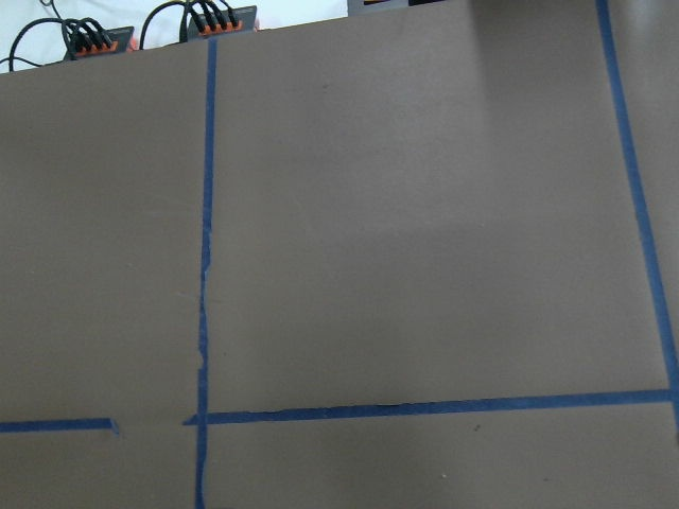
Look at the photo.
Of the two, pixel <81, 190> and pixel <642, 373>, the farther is pixel <81, 190>.
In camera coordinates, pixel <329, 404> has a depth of 43.3 centimeters.
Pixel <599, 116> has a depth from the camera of 45.3 centimeters.
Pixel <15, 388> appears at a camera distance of 48.4 centimeters.
